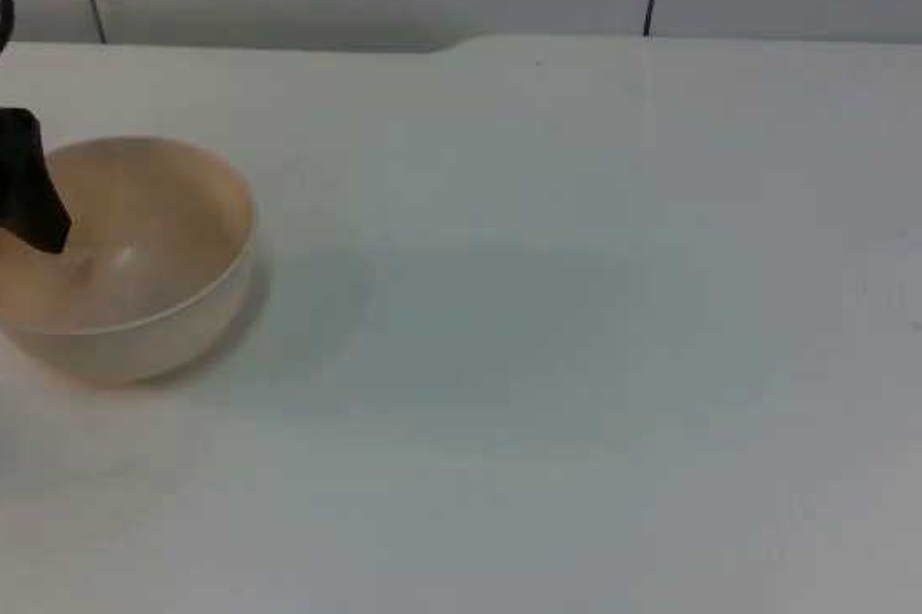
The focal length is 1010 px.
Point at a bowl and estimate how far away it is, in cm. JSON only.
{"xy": [147, 283], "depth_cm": 56.3}
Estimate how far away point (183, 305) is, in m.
0.46
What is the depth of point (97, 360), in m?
0.48
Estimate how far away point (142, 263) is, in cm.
56.6
